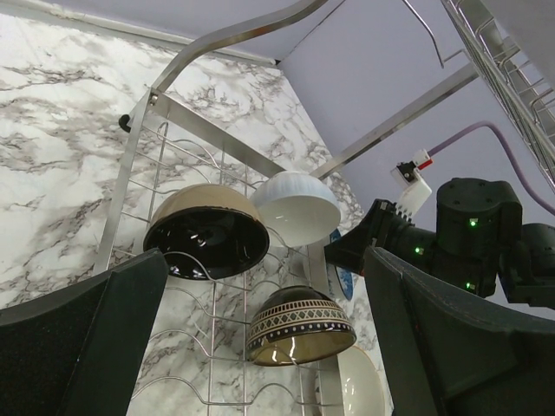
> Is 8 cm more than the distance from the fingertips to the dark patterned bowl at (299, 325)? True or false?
False.
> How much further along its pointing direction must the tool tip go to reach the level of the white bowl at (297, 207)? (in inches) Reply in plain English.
Depth-wise, along the approach, the white bowl at (297, 207) lies in front of the fingers by 6.8 in.
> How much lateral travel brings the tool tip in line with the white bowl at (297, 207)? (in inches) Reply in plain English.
The side offset from the fingertips to the white bowl at (297, 207) works out to 1.1 in right.
